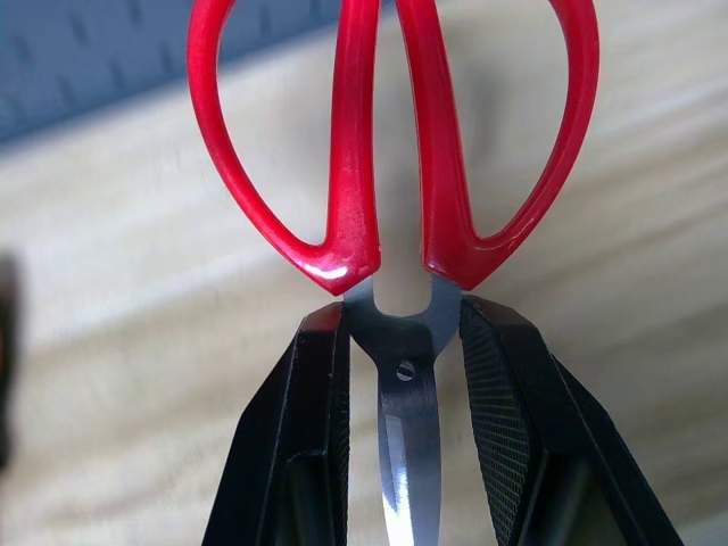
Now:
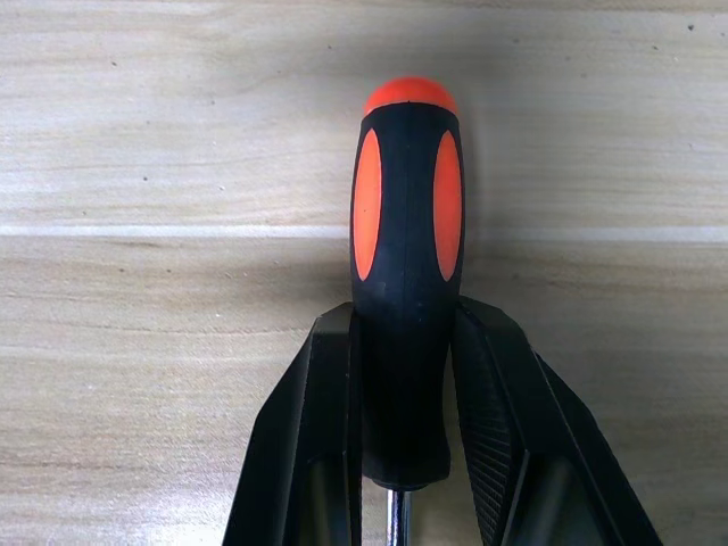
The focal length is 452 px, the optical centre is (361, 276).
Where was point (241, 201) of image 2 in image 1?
out of view
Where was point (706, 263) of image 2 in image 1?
[241, 295]
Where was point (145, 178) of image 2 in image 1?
out of view
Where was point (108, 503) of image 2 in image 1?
out of view
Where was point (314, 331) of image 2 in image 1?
on the gripper
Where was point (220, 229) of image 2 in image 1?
out of view
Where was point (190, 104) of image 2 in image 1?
out of view
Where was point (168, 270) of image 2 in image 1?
out of view
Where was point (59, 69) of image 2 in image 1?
out of view
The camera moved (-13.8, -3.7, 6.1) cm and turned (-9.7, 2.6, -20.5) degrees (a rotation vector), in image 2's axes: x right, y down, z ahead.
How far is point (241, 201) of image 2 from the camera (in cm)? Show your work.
Same point in image 1: out of view, so can't triangulate
Depth by eye ≈ 11.7 cm
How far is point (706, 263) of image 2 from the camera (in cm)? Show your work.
Same point in image 1: (241, 295)
Lens distortion: too large to triangulate
Depth by eye ≈ 11.3 cm
